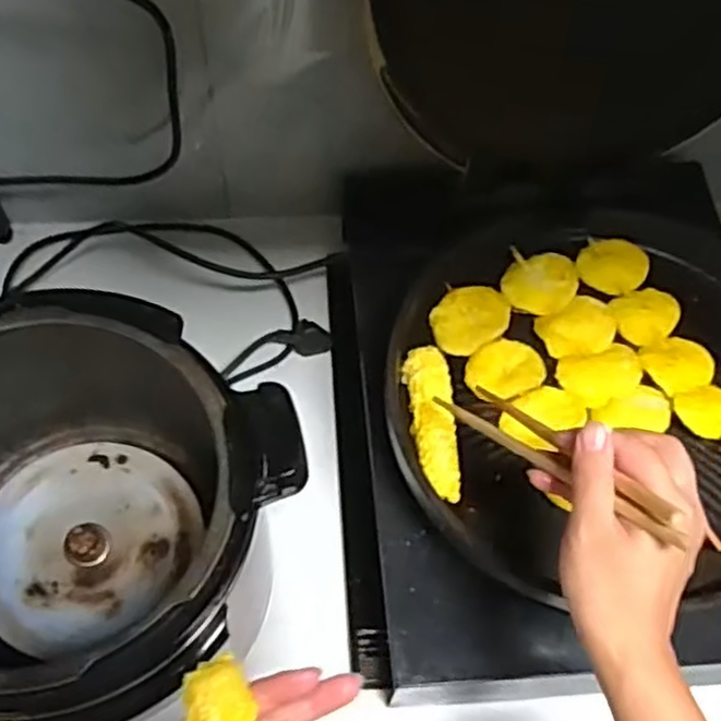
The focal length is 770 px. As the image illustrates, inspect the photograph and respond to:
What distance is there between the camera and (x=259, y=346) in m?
0.737

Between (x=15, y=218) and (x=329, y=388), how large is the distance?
378mm

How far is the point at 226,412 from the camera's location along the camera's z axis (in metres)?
0.488

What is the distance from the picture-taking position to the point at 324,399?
2.439 feet

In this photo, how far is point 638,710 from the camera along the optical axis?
34.8cm

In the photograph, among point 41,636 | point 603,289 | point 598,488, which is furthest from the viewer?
point 603,289

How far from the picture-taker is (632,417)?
1.910 ft

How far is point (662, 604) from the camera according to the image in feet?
1.201

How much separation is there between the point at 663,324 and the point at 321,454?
1.019 feet

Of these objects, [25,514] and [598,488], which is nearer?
[598,488]

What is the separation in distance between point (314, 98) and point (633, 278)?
32.0 cm

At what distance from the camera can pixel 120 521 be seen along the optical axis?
568 millimetres

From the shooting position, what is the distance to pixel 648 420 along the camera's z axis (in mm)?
579

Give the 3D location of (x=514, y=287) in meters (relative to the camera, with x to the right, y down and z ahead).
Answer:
(0.123, -0.051, 0.642)

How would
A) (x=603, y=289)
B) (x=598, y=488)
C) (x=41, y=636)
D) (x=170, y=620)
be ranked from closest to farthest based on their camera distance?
1. (x=598, y=488)
2. (x=170, y=620)
3. (x=41, y=636)
4. (x=603, y=289)

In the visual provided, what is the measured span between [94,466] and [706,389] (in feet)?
1.556

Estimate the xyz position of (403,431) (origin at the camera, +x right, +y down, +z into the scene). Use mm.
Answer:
(31, 57, 563)

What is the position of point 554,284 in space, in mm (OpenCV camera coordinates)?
(155, -53, 639)

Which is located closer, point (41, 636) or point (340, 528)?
point (41, 636)

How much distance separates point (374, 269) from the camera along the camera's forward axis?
0.713 meters

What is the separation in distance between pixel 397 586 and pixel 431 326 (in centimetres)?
20.4

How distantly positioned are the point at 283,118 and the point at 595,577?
1.724ft
